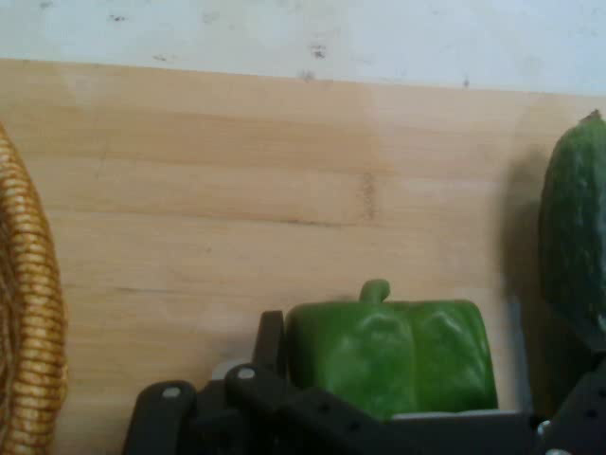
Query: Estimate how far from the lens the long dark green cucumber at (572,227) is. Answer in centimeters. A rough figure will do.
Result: I'd estimate 21 centimeters.
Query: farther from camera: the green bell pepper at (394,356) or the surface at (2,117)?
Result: The surface at (2,117) is further.
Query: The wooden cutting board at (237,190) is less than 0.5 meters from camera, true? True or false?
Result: true
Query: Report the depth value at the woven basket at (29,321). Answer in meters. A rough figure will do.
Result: It's about 0.14 meters away.
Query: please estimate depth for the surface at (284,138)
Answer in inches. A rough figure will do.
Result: 10 inches.
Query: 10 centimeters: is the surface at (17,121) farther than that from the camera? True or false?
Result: true
